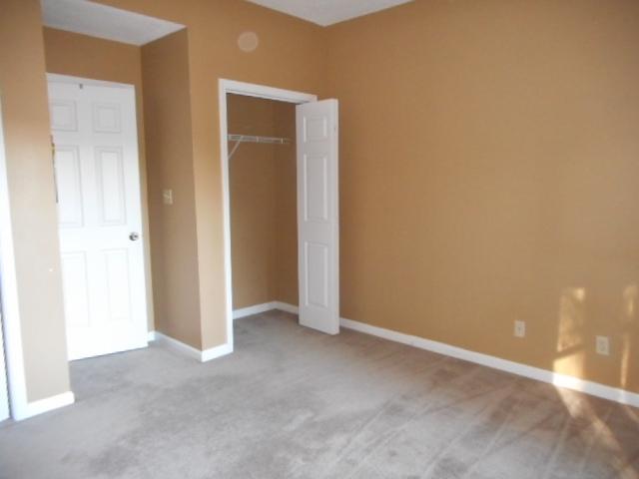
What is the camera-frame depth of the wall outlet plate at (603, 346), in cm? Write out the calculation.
Opposite edges: (603, 335), (603, 355)
Real size parallel to the image plane: about 12.3 cm
Size in the image = 355 - 335 = 20 px
Focal length: about 460 px
Depth = focal length * real size / size in the image = 460 * 12.3 / 20 = 282.9 cm
